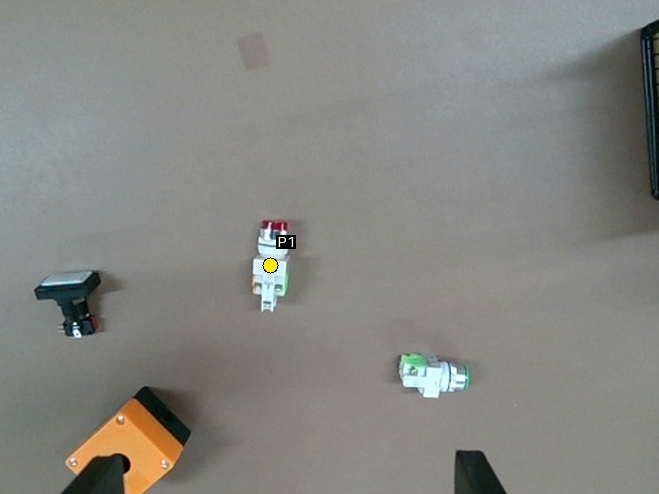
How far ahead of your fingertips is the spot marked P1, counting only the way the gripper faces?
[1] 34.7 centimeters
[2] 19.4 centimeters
1

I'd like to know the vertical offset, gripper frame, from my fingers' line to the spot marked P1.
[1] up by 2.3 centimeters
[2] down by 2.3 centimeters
1

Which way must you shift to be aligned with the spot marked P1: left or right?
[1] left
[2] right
1

